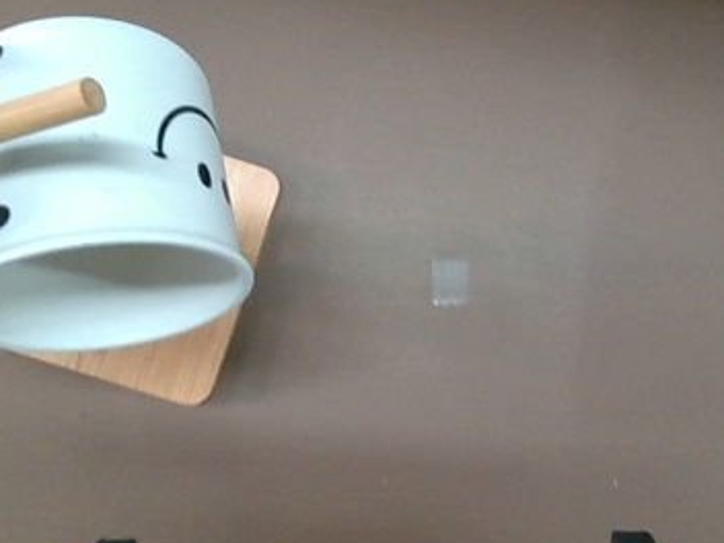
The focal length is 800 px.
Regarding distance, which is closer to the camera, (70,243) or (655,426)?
(70,243)

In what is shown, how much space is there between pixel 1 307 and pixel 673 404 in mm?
420

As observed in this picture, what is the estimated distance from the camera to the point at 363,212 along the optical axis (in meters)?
0.533

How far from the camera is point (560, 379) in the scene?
52.6cm

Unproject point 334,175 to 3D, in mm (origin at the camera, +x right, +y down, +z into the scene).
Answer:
(-18, -64, 535)

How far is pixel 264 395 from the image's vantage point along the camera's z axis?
52.8cm

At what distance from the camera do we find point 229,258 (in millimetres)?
261

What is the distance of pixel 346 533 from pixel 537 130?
296 millimetres

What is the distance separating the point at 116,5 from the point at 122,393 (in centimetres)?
25.8

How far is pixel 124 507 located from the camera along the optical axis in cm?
52.5

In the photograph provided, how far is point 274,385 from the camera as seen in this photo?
0.528 metres

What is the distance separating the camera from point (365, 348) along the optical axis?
1.735ft

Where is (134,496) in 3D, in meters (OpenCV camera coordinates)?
(-0.144, 0.144, 0.526)

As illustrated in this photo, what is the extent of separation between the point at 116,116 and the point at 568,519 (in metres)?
0.405

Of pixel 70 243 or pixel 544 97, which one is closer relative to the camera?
pixel 70 243

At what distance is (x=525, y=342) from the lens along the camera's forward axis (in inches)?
20.78

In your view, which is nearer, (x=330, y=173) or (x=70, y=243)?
(x=70, y=243)

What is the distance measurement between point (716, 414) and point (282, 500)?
0.296 m

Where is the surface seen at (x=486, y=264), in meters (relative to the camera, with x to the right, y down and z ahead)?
(0.084, -0.005, 0.531)

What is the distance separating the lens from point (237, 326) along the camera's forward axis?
531 mm

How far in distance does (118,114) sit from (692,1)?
0.445m
